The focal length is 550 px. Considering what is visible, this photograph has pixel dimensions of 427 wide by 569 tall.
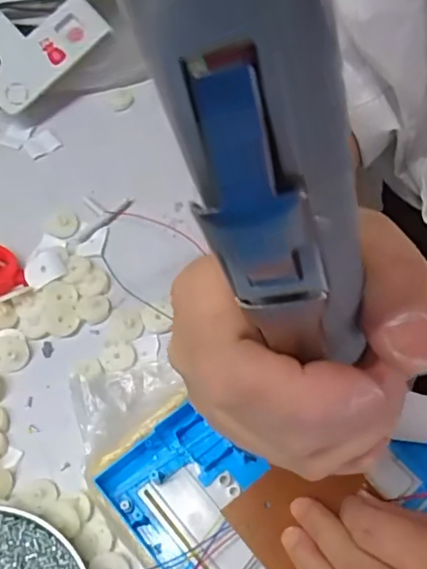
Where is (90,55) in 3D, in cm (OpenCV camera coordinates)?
(-9.9, -18.0, 48.9)

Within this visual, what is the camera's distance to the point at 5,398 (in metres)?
0.360

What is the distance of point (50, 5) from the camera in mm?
495

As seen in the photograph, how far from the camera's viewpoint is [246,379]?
13.2 centimetres

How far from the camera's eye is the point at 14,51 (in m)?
0.484

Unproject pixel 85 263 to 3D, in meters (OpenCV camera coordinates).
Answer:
(-0.093, -0.011, 0.412)

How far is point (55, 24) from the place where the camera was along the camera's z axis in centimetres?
48.9

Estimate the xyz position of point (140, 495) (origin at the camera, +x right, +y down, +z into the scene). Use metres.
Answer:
(-0.041, 0.121, 0.294)

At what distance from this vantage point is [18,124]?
1.599 feet

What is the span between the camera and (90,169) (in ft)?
1.542

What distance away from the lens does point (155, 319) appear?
15.07 inches

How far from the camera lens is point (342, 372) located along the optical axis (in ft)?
0.432
